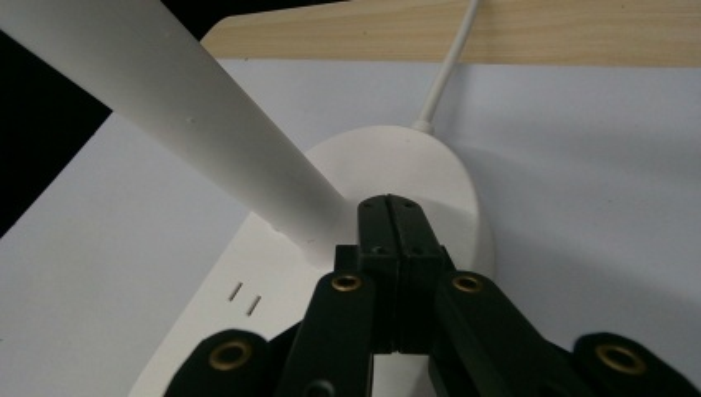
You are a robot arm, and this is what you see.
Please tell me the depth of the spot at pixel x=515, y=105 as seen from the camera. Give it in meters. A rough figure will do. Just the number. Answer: 0.16
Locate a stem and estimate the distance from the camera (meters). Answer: x=189, y=106, 0.07 m
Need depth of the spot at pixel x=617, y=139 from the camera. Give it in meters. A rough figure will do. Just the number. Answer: 0.13
